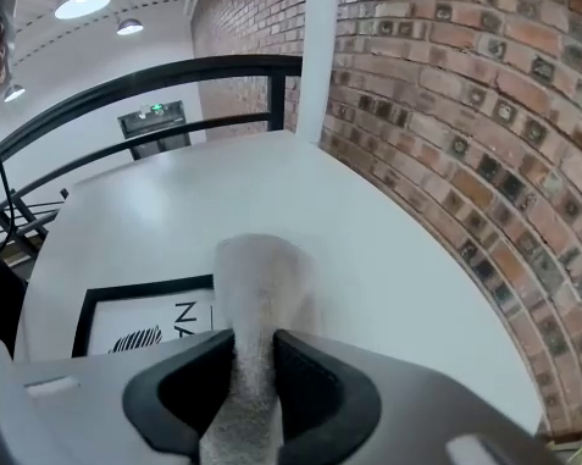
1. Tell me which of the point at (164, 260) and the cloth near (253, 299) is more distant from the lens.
point at (164, 260)
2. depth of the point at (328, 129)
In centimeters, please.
72.0
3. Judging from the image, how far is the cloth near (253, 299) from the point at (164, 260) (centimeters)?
12.8
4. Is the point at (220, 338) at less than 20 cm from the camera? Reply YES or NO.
YES
